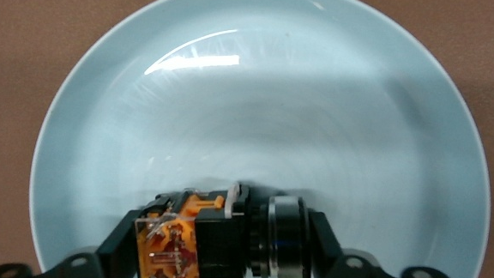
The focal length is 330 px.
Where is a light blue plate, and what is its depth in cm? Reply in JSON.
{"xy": [275, 83], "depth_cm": 14.3}
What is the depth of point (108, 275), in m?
0.117
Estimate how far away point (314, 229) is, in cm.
13.9
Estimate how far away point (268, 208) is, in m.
0.132
